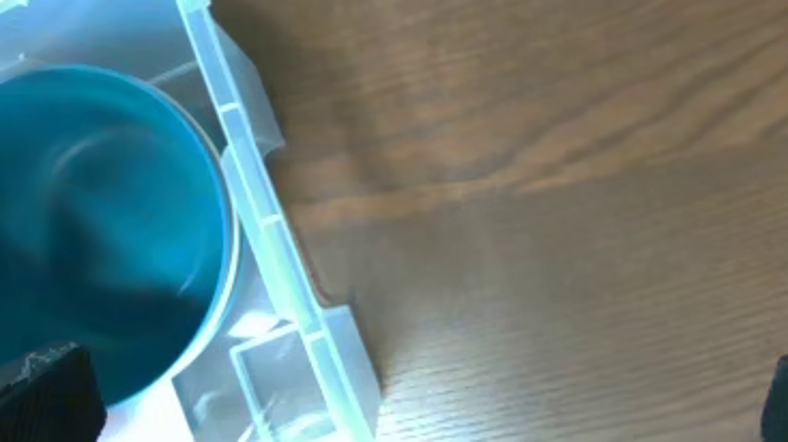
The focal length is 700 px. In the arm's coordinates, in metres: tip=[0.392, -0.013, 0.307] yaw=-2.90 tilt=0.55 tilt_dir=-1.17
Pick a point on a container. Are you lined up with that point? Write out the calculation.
Container: at (258, 423)
Spot straight below the gripper: (474, 272)
Error right in the picture ≈ -0.127 m
Error up in the picture ≈ -0.089 m
Picture right, in the arm's axes = (cos(yaw), sin(yaw)) = (cos(-2.90), sin(-2.90)) = (-0.971, -0.239)
Picture up, in the arm's axes = (-sin(yaw), cos(yaw)) = (0.239, -0.971)
Move = error right × picture right + error up × picture up = -0.127 × (-0.971, -0.239) + (-0.089) × (0.239, -0.971) = (0.102, 0.117) m
Goal = tip + move = (0.392, -0.013) + (0.102, 0.117) = (0.494, 0.104) m
Length of the move = √(0.102² + 0.117²) = 0.155 m
Lined up (within 0.02 m)? 0.155 ≥ 0.02, so no
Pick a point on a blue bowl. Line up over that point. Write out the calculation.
Blue bowl: at (67, 243)
Spot straight below the gripper: (474, 272)
Error right in the picture ≈ -0.230 m
Error up in the picture ≈ 0.015 m
Picture right, in the arm's axes = (cos(yaw), sin(yaw)) = (cos(-2.90), sin(-2.90)) = (-0.971, -0.239)
Picture up, in the arm's axes = (-sin(yaw), cos(yaw)) = (0.239, -0.971)
Move = error right × picture right + error up × picture up = -0.230 × (-0.971, -0.239) + 0.015 × (0.239, -0.971) = (0.227, 0.040) m
Goal = tip + move = (0.392, -0.013) + (0.227, 0.040) = (0.619, 0.027) m
Length of the move = √(0.227² + 0.040²) = 0.230 m
Lined up before moving (within 0.02 m)? 0.230 ≥ 0.02, so no
